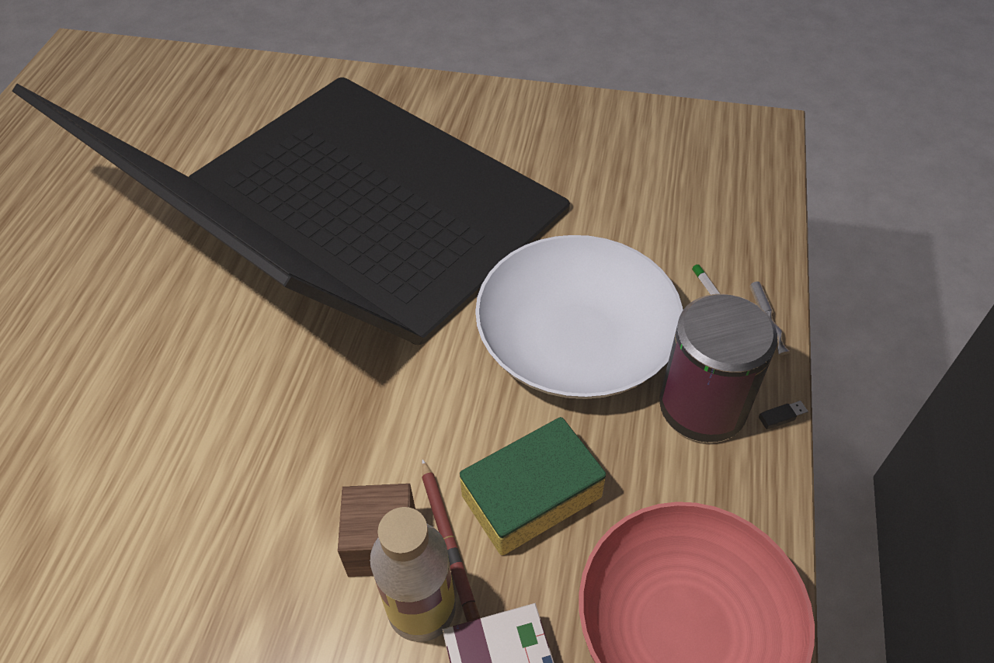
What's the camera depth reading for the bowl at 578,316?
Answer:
78.3 centimetres
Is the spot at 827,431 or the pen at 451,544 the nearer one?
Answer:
the pen at 451,544
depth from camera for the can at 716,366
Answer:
62.1 centimetres
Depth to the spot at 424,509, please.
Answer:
67.2 centimetres
